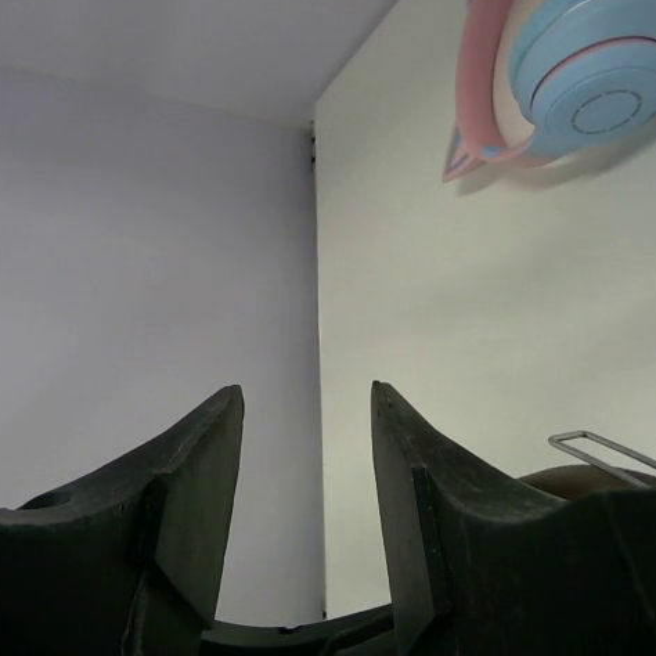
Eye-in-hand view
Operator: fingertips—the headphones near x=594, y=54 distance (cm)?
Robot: approx. 22.6 centimetres
